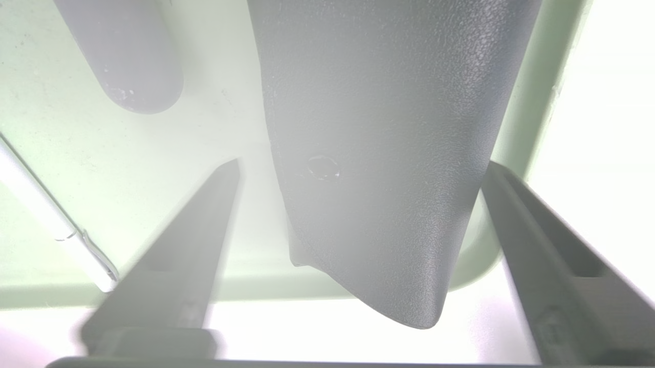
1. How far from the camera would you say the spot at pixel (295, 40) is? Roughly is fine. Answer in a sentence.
That's 9 cm.
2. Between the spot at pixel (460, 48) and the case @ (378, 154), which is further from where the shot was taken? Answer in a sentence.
The case @ (378, 154) is further away.
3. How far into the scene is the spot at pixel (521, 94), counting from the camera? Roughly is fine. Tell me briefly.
Approximately 12 cm.
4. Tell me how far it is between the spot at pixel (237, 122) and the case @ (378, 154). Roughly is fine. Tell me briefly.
Roughly 6 cm.
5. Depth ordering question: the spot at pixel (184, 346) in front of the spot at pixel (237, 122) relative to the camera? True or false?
True.
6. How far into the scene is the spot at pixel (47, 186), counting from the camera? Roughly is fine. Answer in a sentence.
It's about 15 cm away.
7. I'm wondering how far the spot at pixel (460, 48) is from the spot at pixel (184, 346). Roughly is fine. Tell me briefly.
Roughly 9 cm.
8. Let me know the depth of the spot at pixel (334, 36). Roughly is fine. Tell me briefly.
8 cm or so.
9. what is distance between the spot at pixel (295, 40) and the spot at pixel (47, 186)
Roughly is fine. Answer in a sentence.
My estimate is 14 cm.
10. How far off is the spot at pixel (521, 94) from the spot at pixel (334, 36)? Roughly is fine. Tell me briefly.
About 8 cm.
